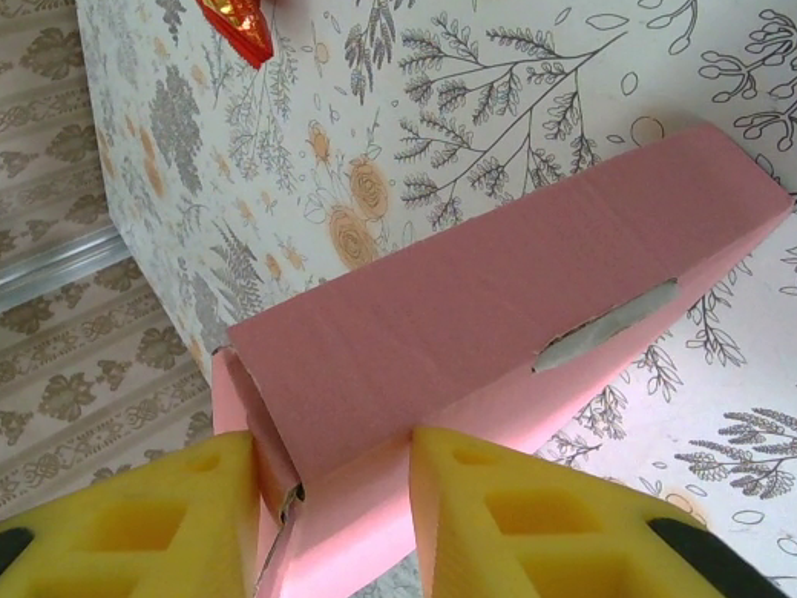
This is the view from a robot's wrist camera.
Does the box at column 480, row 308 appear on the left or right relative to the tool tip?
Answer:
right
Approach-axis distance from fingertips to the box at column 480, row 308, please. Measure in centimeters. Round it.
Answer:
2
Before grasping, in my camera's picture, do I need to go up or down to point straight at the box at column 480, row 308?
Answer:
up
